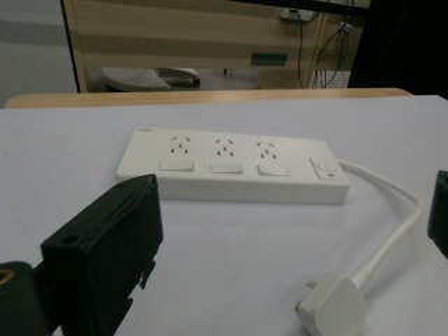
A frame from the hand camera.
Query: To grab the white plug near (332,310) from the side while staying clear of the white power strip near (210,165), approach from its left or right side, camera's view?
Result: right
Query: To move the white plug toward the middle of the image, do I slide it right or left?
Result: left
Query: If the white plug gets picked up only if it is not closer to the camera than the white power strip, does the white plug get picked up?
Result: no
